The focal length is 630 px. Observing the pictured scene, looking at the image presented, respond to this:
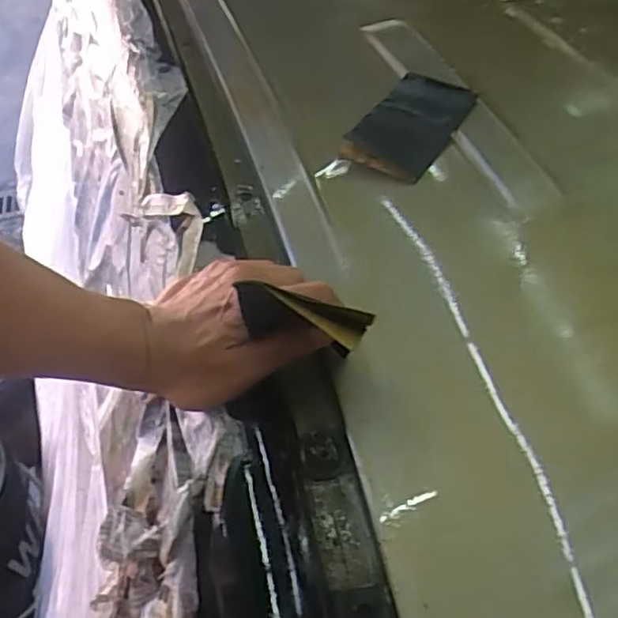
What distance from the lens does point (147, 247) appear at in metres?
0.518

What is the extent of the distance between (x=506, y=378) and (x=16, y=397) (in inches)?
39.94

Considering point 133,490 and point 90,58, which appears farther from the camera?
point 90,58

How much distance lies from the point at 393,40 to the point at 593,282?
0.421 m

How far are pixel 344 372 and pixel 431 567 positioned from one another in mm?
125

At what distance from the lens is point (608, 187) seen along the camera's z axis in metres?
0.488

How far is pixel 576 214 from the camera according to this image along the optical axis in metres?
0.472

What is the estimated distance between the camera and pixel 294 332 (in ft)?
1.189

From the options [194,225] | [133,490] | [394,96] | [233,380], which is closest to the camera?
[233,380]

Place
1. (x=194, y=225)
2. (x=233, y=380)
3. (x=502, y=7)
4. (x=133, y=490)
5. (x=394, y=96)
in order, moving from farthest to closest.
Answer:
(x=502, y=7), (x=394, y=96), (x=194, y=225), (x=133, y=490), (x=233, y=380)

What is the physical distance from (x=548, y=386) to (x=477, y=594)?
13.3 cm

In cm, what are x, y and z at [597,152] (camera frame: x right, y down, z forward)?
(24.0, -13.0, 52.2)

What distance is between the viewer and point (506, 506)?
34.6 centimetres

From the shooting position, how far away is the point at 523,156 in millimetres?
501

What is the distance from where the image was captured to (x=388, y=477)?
36.4 cm

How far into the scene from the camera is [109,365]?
358mm

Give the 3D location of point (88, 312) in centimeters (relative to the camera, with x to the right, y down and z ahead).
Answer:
(-12.5, 0.2, 35.6)

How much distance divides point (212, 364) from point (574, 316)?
9.36 inches

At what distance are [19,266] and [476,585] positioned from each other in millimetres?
295

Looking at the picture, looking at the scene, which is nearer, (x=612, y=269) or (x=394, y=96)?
(x=612, y=269)

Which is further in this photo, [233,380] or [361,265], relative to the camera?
[361,265]

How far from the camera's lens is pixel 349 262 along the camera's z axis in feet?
1.512

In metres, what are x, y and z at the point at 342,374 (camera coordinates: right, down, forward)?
(0.021, 0.042, 0.400)
